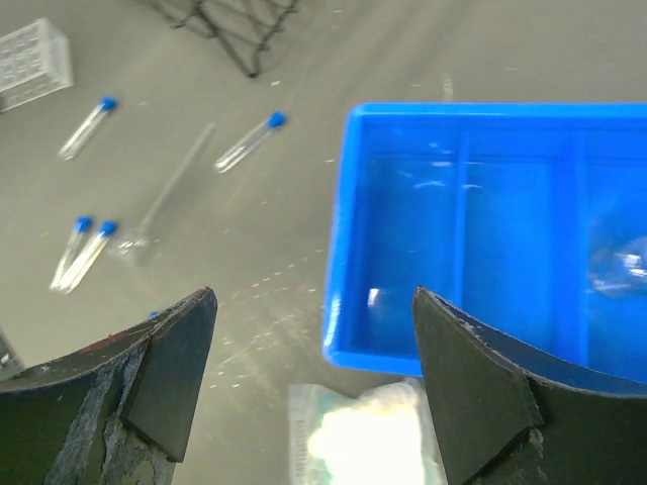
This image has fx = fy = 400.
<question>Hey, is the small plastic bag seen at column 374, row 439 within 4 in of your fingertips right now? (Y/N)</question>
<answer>N</answer>
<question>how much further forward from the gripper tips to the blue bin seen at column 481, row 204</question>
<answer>Close to 6.9 in.</answer>
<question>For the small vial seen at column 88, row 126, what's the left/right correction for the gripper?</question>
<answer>Approximately 10.7 in to the left.</answer>
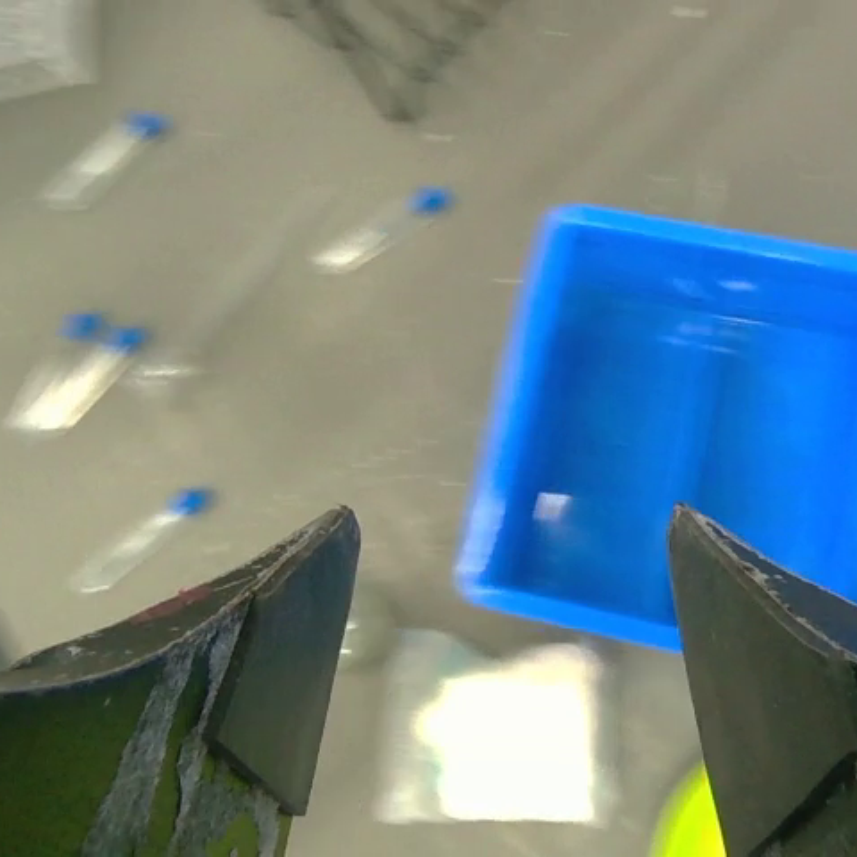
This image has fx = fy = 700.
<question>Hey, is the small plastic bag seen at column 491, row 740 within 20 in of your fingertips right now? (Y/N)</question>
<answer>Y</answer>
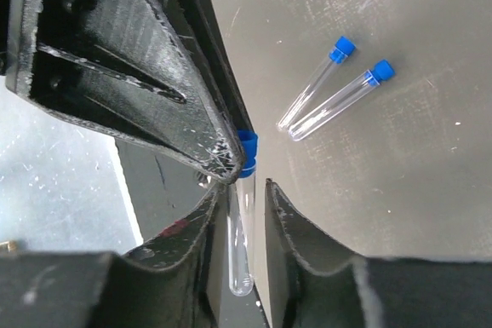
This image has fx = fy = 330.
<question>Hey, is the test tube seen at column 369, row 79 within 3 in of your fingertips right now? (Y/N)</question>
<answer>N</answer>
